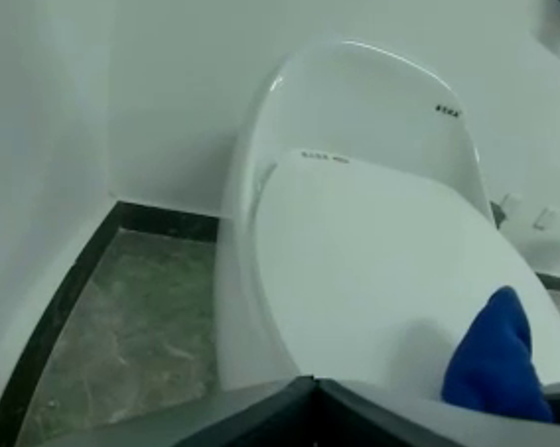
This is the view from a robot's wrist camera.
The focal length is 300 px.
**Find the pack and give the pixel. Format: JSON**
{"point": null}

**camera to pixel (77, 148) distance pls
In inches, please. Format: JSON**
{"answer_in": 23.2}

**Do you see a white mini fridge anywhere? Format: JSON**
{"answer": false}

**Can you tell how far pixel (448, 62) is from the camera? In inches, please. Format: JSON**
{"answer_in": 25.3}

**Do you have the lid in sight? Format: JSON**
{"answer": true}

